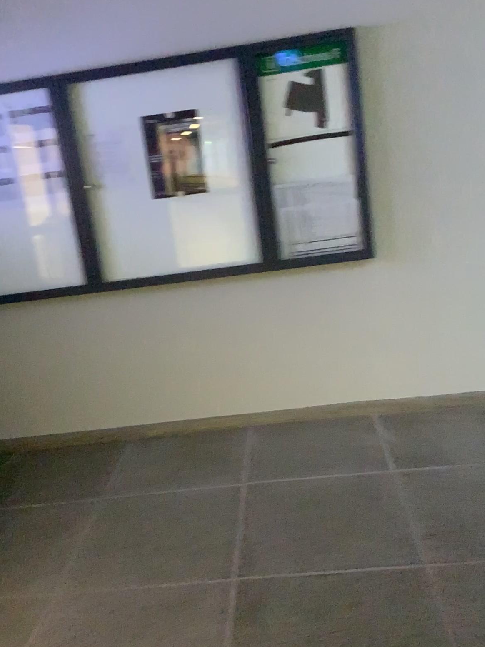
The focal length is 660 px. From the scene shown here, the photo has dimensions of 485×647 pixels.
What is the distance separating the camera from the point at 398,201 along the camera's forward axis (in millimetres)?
3394

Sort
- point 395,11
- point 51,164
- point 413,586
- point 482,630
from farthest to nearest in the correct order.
1. point 51,164
2. point 395,11
3. point 413,586
4. point 482,630

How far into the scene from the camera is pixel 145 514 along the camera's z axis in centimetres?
293

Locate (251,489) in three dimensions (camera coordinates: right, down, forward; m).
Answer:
(0.04, 0.75, 3.01)

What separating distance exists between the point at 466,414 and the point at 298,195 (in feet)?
4.65

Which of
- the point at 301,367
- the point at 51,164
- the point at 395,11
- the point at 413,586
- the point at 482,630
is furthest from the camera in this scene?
the point at 301,367

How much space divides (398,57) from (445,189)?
687mm

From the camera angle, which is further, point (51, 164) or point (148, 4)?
point (51, 164)

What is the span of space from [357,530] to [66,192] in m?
2.19

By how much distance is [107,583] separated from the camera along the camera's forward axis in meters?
2.48

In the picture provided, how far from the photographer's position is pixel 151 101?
3326 millimetres

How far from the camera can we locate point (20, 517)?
3.04 meters

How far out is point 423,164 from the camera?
3336 millimetres

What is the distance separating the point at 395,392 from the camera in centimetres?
365

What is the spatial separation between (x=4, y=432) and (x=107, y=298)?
1.02 m

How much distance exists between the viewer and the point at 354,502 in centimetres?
280

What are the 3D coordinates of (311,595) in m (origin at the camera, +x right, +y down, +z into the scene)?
(0.23, 0.91, 2.26)

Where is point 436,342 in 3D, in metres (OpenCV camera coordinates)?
(1.03, 0.10, 3.57)

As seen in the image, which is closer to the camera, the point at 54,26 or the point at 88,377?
the point at 54,26

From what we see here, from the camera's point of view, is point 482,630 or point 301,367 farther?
point 301,367

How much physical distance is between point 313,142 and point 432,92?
62 cm

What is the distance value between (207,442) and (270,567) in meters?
1.20

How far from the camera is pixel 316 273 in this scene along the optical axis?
3.52 m
